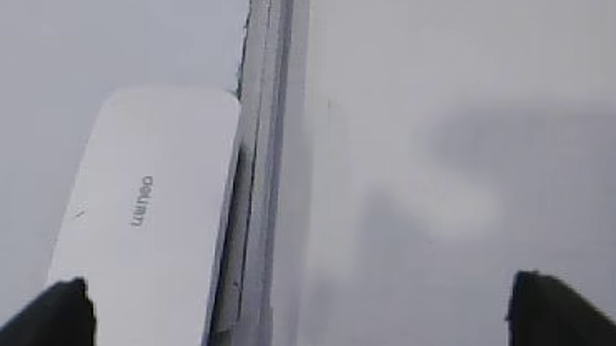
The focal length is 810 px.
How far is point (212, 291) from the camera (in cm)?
30.8
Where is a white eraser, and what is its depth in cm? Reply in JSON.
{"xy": [144, 222], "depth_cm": 31.7}
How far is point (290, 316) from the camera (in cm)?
33.7
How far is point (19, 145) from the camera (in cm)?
38.2
